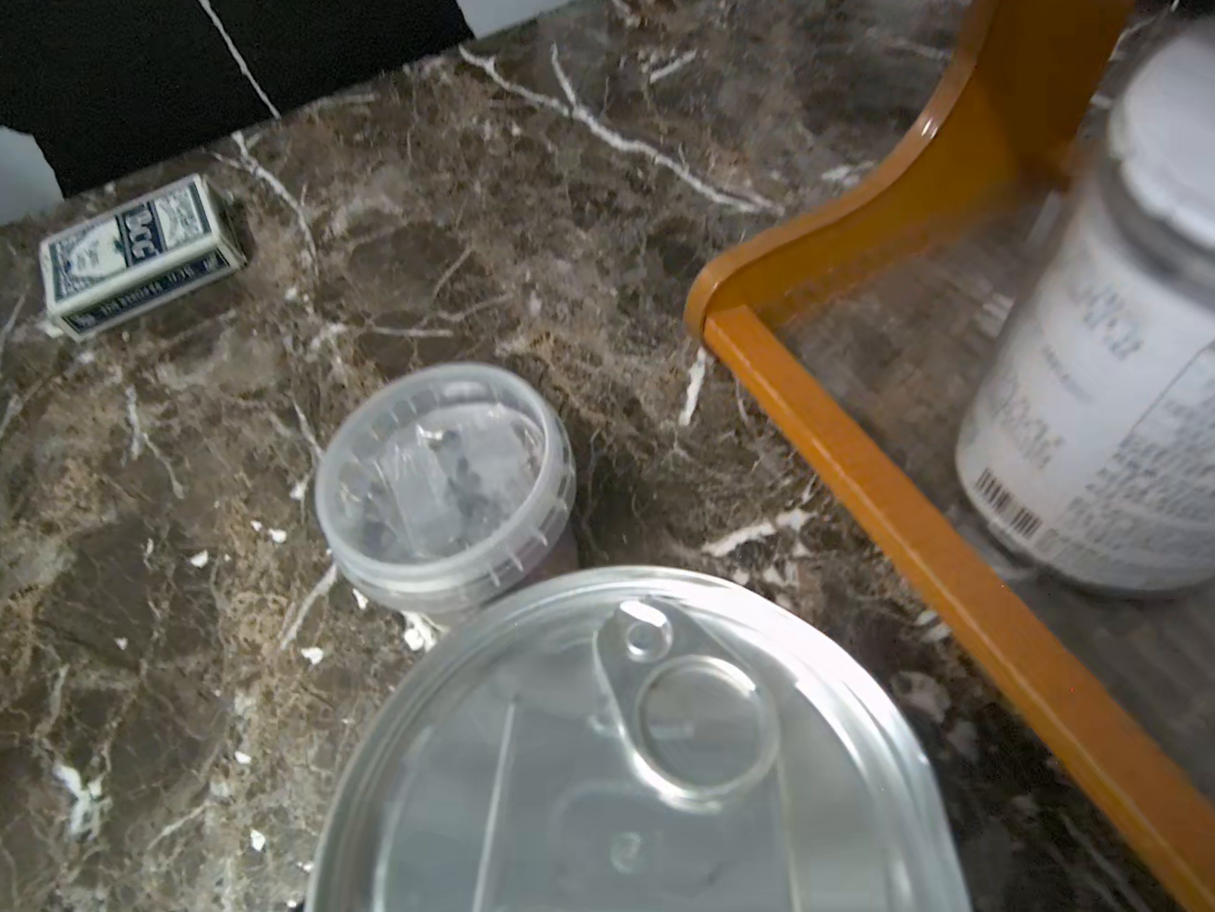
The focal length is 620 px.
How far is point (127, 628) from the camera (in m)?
0.229
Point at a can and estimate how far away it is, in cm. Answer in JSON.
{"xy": [729, 827], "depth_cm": 8.0}
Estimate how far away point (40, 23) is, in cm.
37.8
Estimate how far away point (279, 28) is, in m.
0.432
